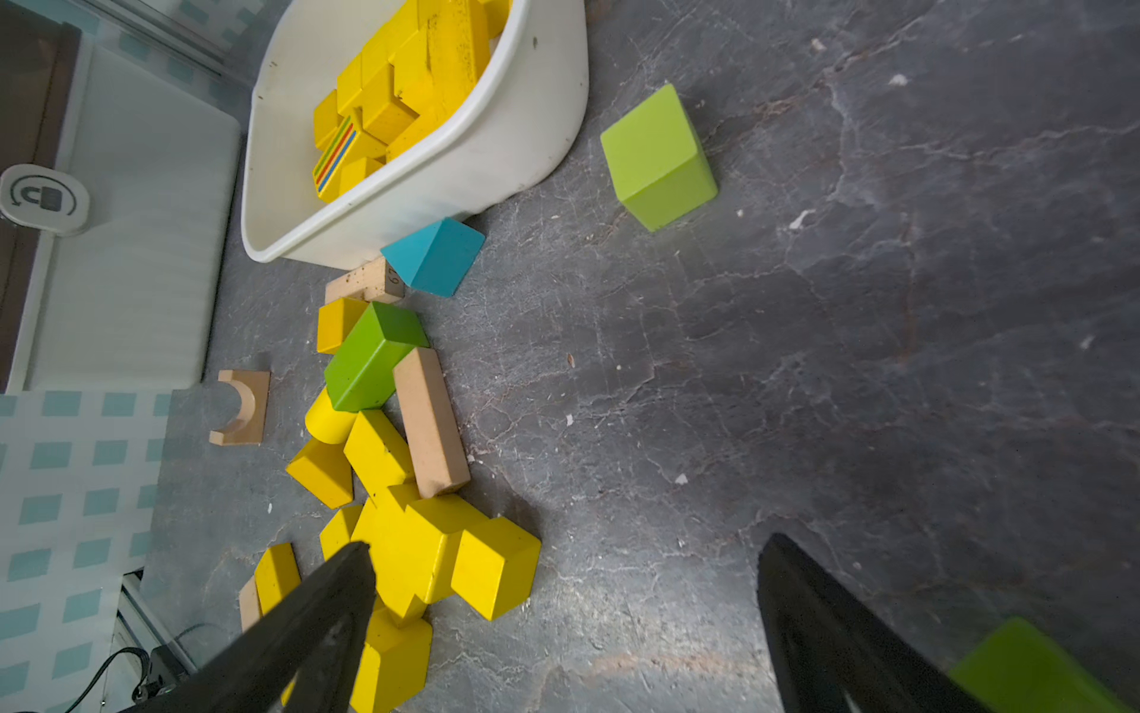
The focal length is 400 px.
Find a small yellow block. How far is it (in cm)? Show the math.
Pixel: (496, 560)
Edges: (456, 559), (533, 578)
Size in the image = sqrt((533 - 456)**2 + (578 - 559)**2) = 79 px
Physical size ~ 3.4 cm
Distance = focal length * physical size / size in the image = 400 * 3.4 / 79 = 17.2 cm
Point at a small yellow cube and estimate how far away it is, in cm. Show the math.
Pixel: (350, 516)
Edges: (322, 552), (360, 506)
Size in the image = sqrt((360 - 322)**2 + (552 - 506)**2) = 60 px
Physical size ~ 3.6 cm
Distance = focal length * physical size / size in the image = 400 * 3.6 / 60 = 24.0 cm
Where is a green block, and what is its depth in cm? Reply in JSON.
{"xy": [655, 154], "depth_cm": 13.9}
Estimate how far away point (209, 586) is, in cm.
37.7
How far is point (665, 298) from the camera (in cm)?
16.2
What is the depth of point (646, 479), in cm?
15.7
